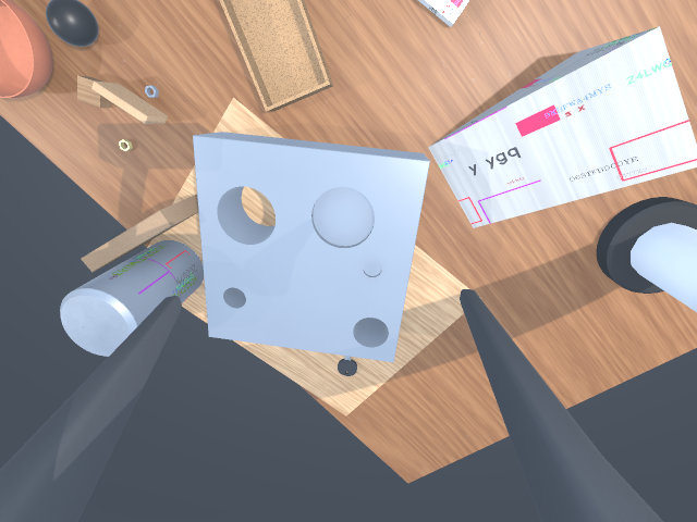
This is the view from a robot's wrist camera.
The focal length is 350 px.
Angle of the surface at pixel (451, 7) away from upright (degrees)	90
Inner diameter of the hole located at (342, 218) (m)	0.054
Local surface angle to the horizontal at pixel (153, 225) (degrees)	0
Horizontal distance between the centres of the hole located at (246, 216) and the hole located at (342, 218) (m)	0.084
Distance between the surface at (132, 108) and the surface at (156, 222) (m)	0.102
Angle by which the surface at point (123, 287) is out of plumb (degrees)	0
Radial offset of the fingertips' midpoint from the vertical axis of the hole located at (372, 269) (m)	0.070
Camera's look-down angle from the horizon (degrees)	66
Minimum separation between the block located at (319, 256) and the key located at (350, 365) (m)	0.017
